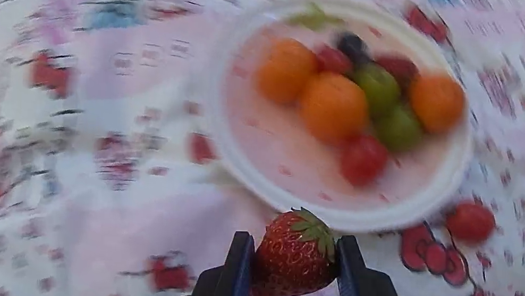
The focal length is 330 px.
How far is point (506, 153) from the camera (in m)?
0.22
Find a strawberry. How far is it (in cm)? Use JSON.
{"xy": [294, 255], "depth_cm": 10.4}
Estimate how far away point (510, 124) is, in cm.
24.7
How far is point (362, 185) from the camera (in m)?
0.21
